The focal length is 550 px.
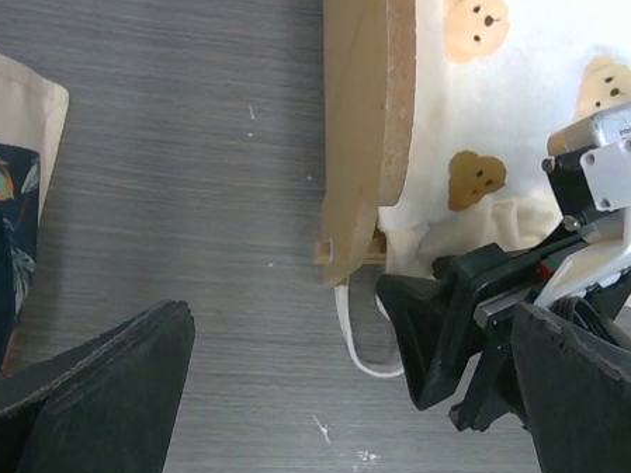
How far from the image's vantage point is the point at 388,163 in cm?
20.1

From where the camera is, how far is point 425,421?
40.1 centimetres

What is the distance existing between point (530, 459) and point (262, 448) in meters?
0.20

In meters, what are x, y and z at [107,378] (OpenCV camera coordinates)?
(-0.037, 0.026, 0.102)

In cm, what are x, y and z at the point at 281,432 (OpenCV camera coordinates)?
(-2.4, 14.1, 39.4)

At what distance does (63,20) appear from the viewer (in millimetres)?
436

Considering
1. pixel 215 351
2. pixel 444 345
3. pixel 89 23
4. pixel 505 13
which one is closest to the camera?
pixel 444 345

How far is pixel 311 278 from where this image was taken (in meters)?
0.41

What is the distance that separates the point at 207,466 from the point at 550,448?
32.1 centimetres

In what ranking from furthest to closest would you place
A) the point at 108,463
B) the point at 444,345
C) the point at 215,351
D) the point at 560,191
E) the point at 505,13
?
the point at 215,351
the point at 505,13
the point at 444,345
the point at 560,191
the point at 108,463

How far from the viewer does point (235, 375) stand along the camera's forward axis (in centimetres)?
39.9

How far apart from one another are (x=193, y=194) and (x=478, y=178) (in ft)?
0.72

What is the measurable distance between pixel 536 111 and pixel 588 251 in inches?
4.33

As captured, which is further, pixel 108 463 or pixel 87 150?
pixel 87 150

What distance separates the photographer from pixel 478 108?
27.2cm

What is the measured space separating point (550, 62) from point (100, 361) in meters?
0.25

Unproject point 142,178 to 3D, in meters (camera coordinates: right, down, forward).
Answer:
(-0.126, -0.042, 0.419)

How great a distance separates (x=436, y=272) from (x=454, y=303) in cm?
10.3

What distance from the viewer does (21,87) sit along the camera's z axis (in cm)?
38.1

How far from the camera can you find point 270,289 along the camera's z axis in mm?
411

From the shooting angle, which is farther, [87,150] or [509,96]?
[87,150]

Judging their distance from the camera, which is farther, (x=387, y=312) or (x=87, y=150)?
(x=87, y=150)

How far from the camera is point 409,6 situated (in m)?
0.18
